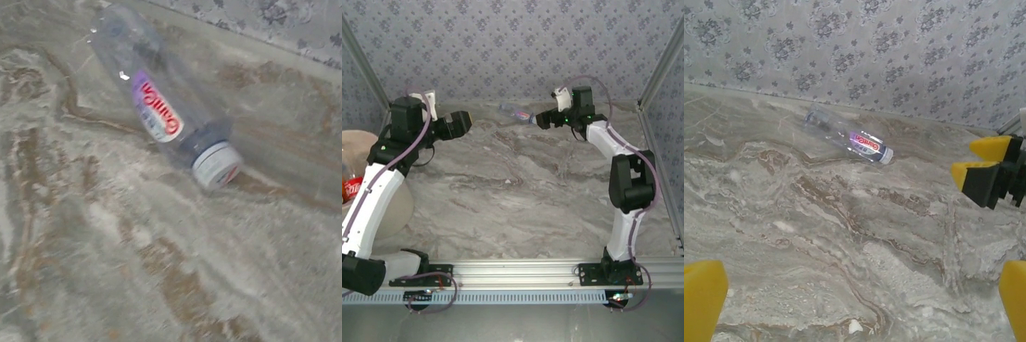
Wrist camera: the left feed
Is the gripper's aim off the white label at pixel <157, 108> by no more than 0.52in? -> No.
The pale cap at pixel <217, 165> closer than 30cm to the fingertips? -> Yes.
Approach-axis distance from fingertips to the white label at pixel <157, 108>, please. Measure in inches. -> Roughly 6.6in.
